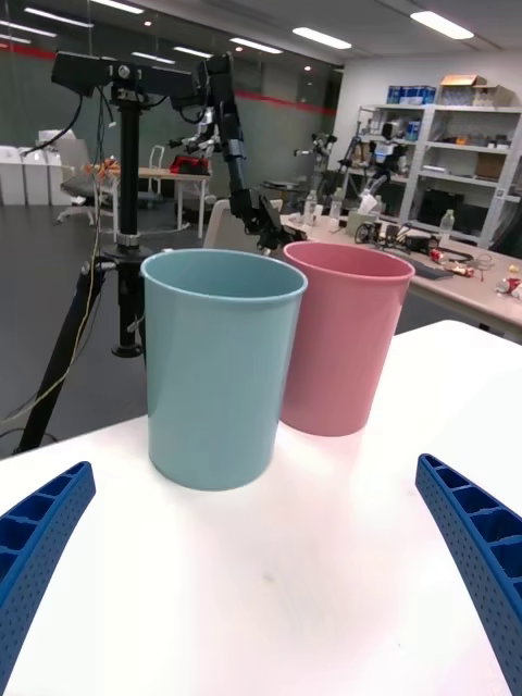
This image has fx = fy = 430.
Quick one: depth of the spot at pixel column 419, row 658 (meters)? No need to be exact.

0.3 m.

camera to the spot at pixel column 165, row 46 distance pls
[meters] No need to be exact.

6.4 m.

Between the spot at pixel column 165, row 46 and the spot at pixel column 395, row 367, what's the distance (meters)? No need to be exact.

7.5 m.

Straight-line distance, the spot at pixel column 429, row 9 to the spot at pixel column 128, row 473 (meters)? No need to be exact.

6.8 m.

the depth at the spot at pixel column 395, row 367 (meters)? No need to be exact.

0.8 m.

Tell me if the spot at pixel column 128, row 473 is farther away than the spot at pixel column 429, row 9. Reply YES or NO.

NO.

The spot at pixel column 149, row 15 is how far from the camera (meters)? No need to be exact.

6.2 m.

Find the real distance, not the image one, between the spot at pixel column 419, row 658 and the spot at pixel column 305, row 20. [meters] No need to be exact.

7.6 m.

